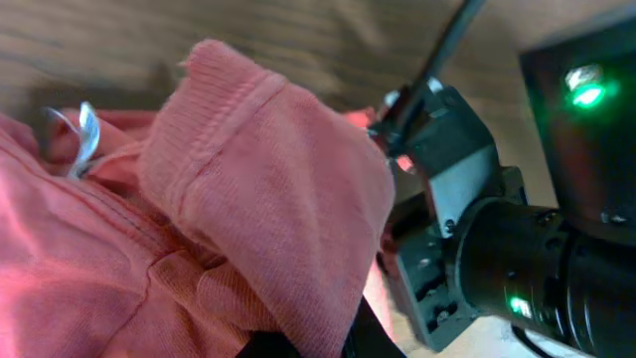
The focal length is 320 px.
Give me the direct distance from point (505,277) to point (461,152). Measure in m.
My estimate is 0.059 m.
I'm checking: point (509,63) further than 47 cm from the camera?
No.
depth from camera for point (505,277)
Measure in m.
Maybe 0.134 m.
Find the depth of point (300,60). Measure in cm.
Roughly 24.9 cm.
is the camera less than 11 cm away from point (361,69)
No.
